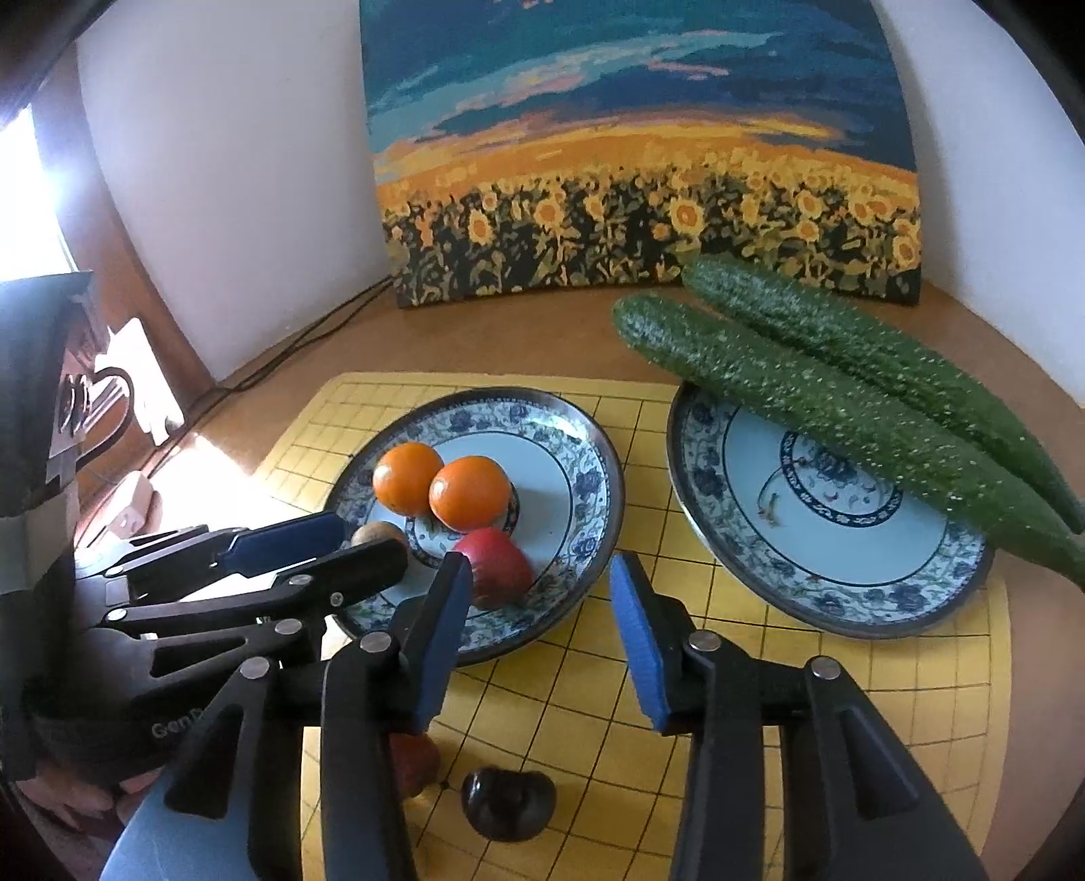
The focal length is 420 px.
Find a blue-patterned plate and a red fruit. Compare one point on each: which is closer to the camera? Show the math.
Blue-patterned plate: pixel (563, 515), depth ≈ 17.6 cm
Red fruit: pixel (502, 573), depth ≈ 14.4 cm
Comparison: 14.4 < 17.6
Answer: red fruit
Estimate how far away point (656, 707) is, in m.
0.066
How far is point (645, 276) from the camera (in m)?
0.305
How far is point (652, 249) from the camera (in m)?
0.292
